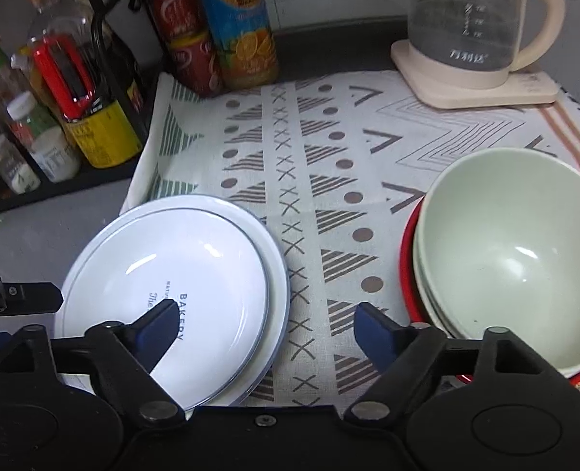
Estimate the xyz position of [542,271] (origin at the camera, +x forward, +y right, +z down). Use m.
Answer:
(0.231, 0.198, 0.030)

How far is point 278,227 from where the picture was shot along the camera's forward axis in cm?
33.4

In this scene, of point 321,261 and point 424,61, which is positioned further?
point 424,61

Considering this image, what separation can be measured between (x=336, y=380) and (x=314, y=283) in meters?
0.085

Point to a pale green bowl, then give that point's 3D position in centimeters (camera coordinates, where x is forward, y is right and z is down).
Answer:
[521, 259], at (24.1, 18.3, 2.1)

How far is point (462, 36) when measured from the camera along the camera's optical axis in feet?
1.069

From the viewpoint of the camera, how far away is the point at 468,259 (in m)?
0.245

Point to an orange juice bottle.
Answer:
[236,7]

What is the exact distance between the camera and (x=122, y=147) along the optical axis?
0.378 metres

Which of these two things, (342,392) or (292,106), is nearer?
(342,392)

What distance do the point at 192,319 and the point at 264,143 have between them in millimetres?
220

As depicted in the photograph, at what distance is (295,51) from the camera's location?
0.487m

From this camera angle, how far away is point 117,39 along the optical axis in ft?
1.254

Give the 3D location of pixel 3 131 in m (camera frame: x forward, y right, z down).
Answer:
(0.380, -0.411, -0.147)

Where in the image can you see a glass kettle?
(468, 12)

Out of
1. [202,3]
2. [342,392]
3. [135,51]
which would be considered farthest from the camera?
[135,51]

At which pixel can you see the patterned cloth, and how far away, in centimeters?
[352,153], 37.9 centimeters

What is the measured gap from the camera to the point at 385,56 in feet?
1.555

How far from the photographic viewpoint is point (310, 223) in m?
0.332

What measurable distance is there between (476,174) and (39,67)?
0.411 metres

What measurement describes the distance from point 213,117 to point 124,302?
268 millimetres
